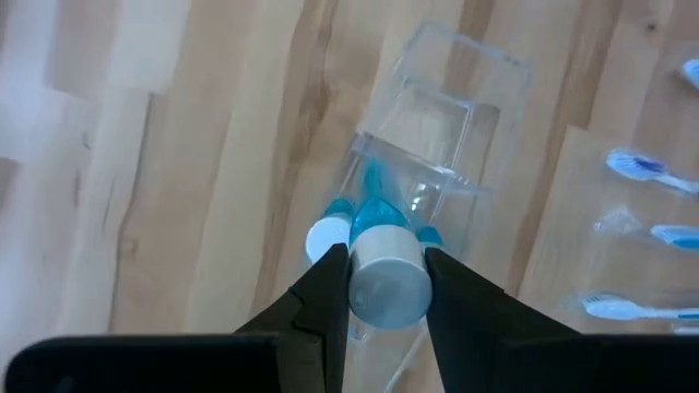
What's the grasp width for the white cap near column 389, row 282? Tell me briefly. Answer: Maybe 1.9 cm.
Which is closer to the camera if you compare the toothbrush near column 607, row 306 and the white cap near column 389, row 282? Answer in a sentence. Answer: The white cap is closest.
